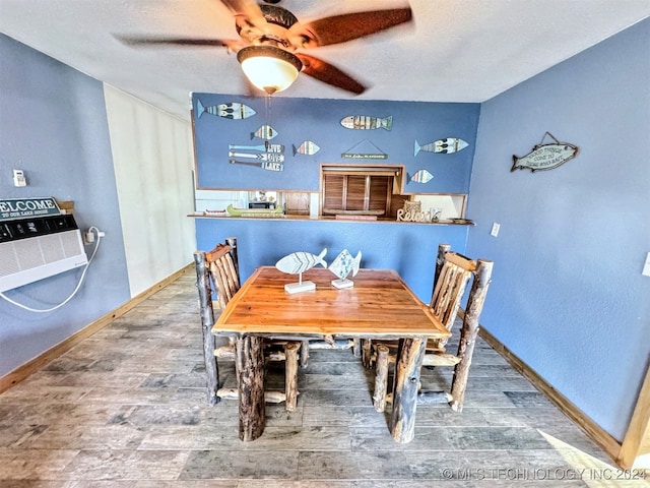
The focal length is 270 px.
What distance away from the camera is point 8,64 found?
6.07 feet

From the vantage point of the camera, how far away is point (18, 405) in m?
1.70

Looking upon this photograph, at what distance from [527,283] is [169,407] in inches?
108

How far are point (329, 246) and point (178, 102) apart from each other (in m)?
2.48

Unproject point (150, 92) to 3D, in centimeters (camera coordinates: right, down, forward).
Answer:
(-185, -161, 289)

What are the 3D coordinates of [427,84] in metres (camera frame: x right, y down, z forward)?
(0.91, -1.42, 2.44)

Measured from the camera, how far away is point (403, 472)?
1.37m

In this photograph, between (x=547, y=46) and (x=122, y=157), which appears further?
(x=122, y=157)

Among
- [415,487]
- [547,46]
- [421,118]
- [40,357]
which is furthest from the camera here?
[421,118]

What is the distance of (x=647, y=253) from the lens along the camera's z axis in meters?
1.38

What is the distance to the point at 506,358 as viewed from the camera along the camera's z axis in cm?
233

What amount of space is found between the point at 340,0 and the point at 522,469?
2.55 m

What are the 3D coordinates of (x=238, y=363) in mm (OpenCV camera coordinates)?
(-455, 625, 1427)

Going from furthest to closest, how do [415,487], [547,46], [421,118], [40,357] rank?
[421,118] → [40,357] → [547,46] → [415,487]

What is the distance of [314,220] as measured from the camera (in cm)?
293

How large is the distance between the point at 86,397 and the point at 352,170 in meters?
3.04

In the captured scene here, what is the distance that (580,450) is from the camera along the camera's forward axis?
1.50m

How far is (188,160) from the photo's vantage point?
14.6 ft

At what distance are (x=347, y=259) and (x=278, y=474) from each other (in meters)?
1.20

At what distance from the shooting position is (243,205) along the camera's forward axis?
4.85 metres

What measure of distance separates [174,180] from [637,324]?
4863 millimetres

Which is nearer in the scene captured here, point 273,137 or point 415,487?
point 415,487
